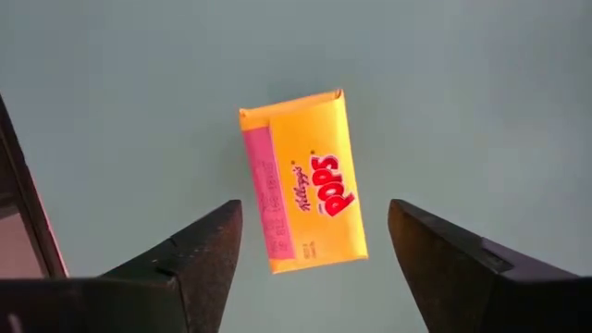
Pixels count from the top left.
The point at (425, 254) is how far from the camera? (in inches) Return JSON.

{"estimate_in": 3.3}

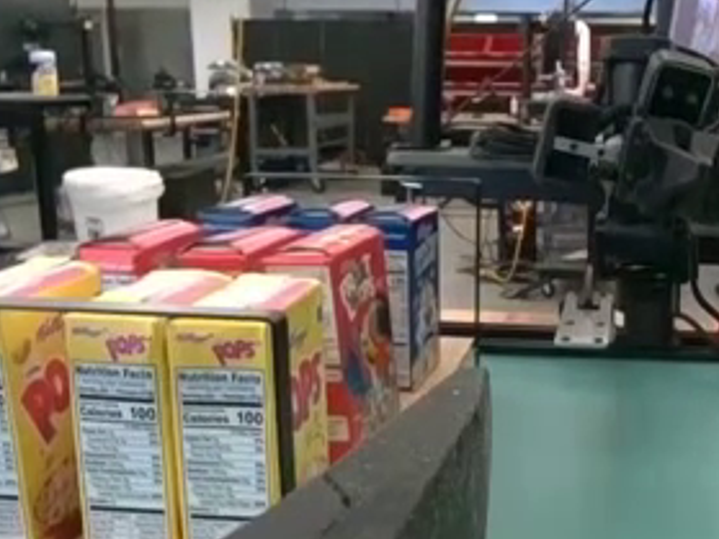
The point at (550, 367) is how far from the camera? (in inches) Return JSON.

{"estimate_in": 28.8}

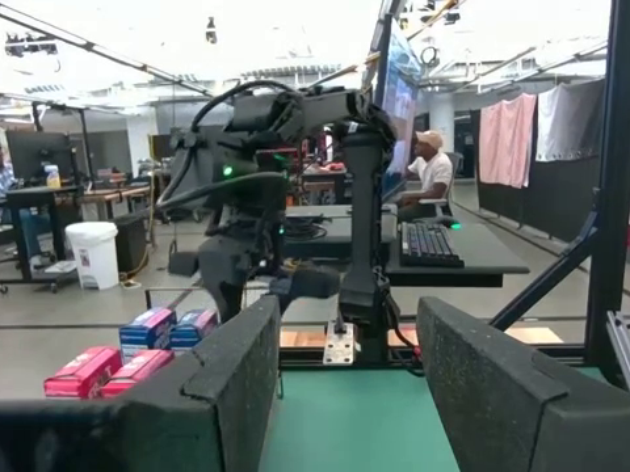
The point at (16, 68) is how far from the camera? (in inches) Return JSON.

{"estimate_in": 190.1}

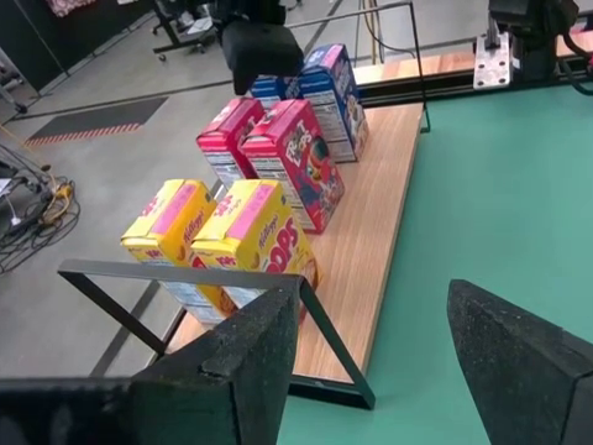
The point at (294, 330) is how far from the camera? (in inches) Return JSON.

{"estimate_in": 3.8}

